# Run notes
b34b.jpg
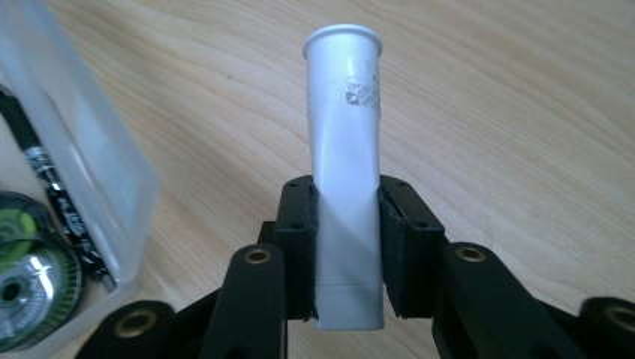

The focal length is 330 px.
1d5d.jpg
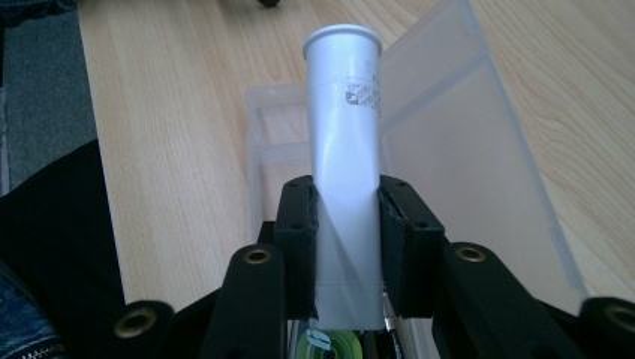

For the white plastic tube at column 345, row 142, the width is 0.8 inches.
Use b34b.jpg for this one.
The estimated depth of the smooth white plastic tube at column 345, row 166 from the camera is 3.7 inches.
